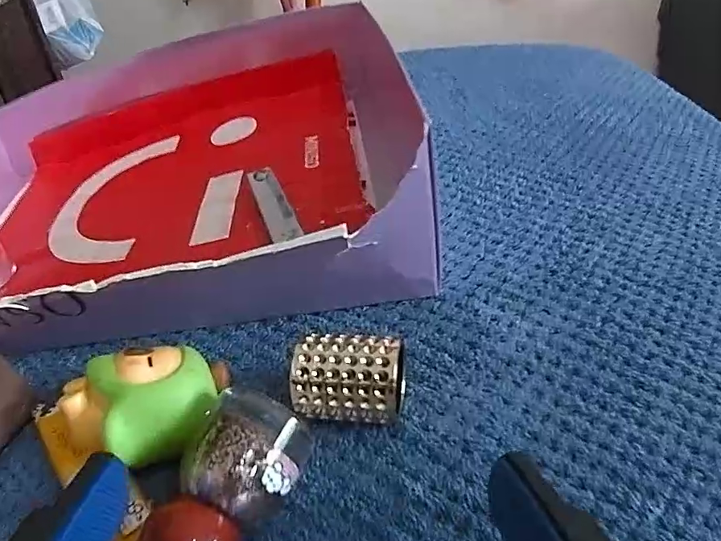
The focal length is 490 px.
- For the studded gold cylinder to end up at the green toy, does it shift right or left?
- Left
- Given a maximum jaw aperture of 1 cm, is the studded gold cylinder narrow enough to be grasped between the jaws?
- No
- For horizontal centring in the photo, must the glitter capsule travel left or right?
- Right
